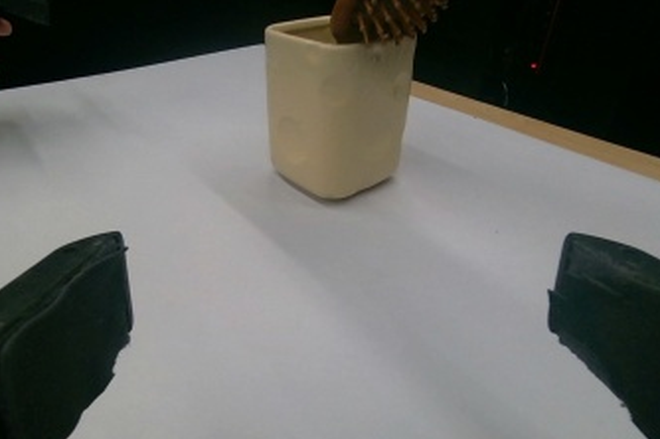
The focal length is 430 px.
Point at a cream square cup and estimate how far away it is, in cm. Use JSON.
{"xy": [338, 84], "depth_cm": 25.7}
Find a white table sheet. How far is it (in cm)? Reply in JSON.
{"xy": [340, 333], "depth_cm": 21.5}
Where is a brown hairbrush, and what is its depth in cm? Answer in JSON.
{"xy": [384, 8], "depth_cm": 24.0}
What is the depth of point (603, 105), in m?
1.435
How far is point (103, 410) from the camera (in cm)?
18.1
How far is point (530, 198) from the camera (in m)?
0.316
